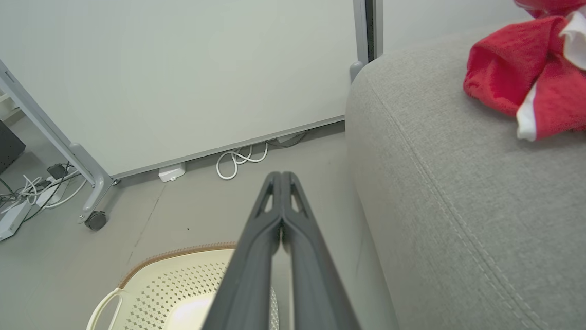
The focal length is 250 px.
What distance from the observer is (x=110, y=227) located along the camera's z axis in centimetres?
81.6

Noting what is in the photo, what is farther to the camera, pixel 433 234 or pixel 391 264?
pixel 391 264

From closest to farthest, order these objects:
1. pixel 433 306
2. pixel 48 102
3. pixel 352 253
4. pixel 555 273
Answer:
pixel 555 273 → pixel 433 306 → pixel 352 253 → pixel 48 102

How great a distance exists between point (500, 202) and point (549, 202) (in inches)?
1.13

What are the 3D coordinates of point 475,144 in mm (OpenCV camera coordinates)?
(169, -19, 235)

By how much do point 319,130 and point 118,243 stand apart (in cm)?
77.4

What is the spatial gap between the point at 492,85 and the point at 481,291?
18.1cm

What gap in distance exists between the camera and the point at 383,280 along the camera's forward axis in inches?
19.83

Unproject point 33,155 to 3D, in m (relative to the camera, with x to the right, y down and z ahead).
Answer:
(-1.766, -0.067, 1.570)

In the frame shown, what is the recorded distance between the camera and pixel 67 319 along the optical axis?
0.587 metres

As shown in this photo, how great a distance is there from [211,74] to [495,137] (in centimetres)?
68.9

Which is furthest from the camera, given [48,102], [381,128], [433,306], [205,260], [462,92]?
[48,102]

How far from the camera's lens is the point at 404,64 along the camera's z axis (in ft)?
1.306

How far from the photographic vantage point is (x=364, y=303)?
479 mm

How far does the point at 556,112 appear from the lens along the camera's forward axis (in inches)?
7.20

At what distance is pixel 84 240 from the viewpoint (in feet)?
2.607

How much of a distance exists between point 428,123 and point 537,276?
17.5 cm

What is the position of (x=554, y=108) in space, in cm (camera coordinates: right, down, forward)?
(19.5, -4.2, 18.4)

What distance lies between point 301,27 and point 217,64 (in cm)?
25.5

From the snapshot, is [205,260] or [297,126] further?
[297,126]

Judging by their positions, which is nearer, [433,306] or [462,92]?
[433,306]

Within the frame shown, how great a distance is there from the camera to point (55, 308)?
621mm

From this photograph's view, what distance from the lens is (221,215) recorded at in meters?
0.739
